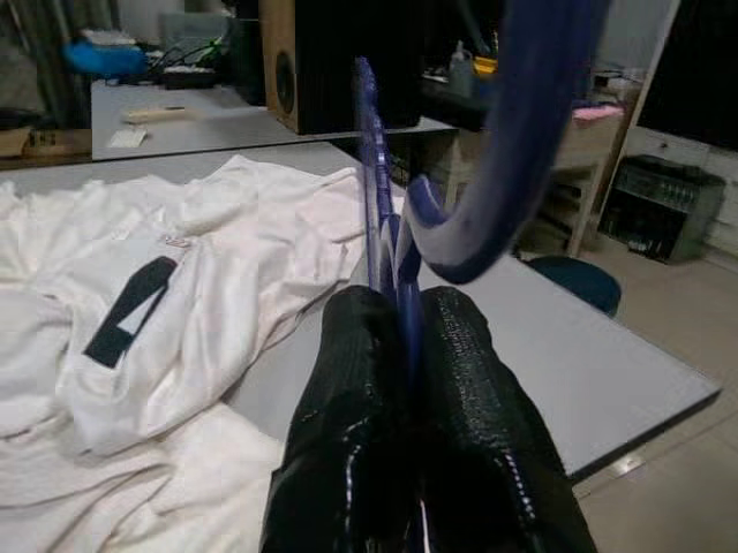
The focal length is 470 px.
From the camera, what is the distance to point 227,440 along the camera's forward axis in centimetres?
27.0

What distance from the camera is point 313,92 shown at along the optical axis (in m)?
0.872

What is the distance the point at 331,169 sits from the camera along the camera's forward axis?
75.4 centimetres

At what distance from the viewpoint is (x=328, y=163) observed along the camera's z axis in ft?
2.588

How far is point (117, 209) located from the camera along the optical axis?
524mm

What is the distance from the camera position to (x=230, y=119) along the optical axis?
3.296 ft

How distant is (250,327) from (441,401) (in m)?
0.305

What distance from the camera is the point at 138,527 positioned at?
0.224m

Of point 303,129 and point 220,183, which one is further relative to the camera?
point 303,129

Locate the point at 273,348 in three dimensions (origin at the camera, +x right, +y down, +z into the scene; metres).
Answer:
(-0.072, 0.060, 0.370)

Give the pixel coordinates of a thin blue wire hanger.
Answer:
(516,150)

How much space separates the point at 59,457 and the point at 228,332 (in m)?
0.126

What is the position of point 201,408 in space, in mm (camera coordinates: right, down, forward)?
(-100, 83, 285)

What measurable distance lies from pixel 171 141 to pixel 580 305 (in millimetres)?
743

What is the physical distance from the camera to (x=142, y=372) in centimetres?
28.6

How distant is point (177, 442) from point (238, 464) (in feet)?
0.128

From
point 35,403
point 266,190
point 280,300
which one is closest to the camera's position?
point 35,403

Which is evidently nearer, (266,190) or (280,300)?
(280,300)
